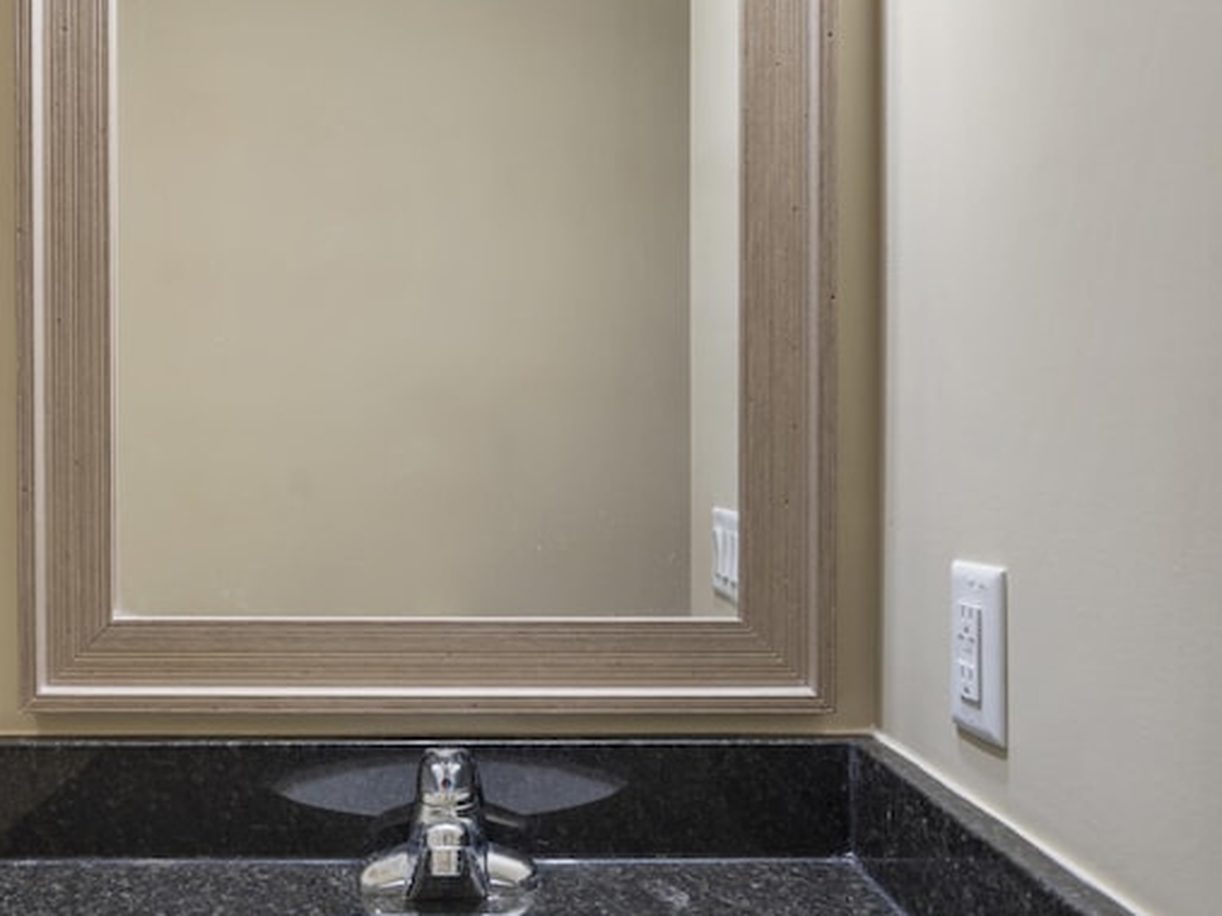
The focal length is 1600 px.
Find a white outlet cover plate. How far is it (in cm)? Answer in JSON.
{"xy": [979, 652], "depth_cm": 101.5}
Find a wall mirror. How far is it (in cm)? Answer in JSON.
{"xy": [423, 95], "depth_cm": 124.5}
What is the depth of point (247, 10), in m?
1.247
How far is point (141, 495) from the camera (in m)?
1.251
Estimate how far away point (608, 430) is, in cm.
124.9
